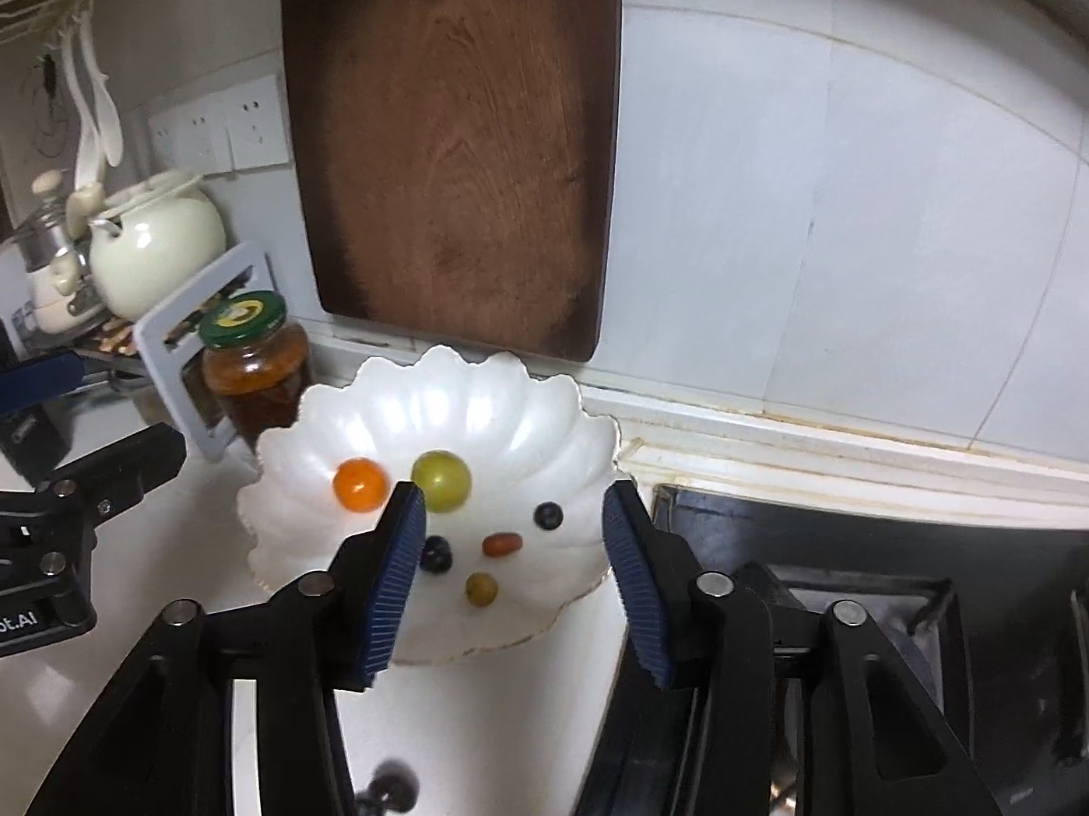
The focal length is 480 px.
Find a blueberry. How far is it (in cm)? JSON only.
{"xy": [548, 515], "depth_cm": 34.3}
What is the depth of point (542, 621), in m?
0.245
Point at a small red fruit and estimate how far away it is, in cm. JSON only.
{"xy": [504, 544], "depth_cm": 32.6}
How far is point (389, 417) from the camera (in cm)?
42.0
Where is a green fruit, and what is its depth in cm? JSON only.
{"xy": [439, 480], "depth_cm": 34.0}
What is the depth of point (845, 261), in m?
0.286
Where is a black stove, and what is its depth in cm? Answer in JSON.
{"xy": [897, 576], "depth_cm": 26.3}
